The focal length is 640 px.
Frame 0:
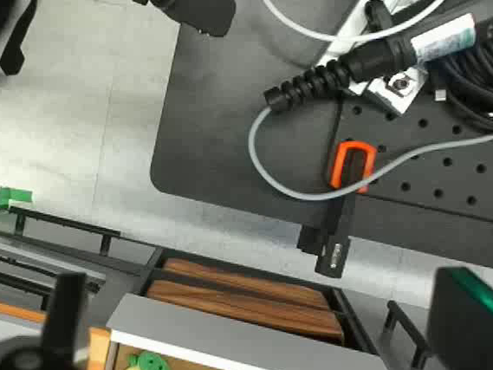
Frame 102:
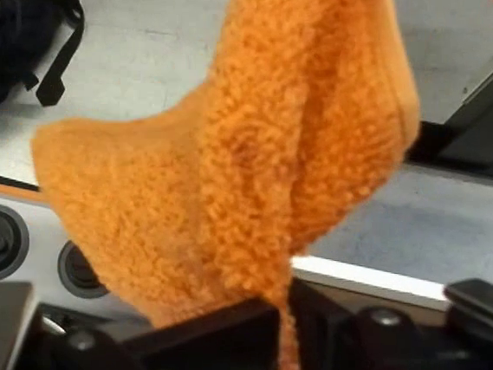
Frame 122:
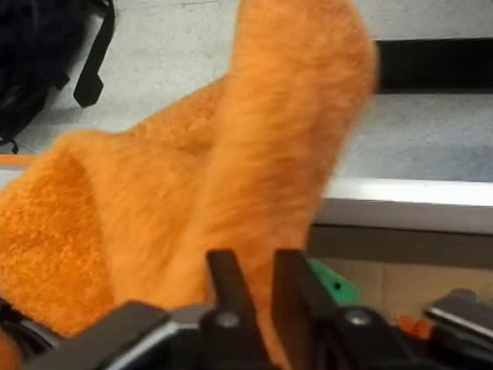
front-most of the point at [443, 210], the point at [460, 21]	the point at [443, 210]
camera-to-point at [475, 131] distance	0.90 meters
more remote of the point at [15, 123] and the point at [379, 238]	the point at [15, 123]
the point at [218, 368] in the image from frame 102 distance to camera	0.12 meters
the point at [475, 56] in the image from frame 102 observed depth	1.14 meters
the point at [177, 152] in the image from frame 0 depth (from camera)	0.66 meters
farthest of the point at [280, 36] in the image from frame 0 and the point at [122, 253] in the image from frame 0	the point at [122, 253] in the image from frame 0
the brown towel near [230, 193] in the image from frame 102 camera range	0.15 meters
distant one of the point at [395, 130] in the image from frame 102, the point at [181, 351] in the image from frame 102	the point at [395, 130] in the image from frame 102
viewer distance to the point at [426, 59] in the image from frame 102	1.14 meters
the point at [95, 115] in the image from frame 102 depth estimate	1.12 meters
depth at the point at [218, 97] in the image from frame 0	0.65 meters
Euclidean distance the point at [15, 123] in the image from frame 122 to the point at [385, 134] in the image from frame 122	0.55 meters
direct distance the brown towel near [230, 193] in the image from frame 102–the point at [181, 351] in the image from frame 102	0.05 meters
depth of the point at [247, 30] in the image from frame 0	0.65 meters
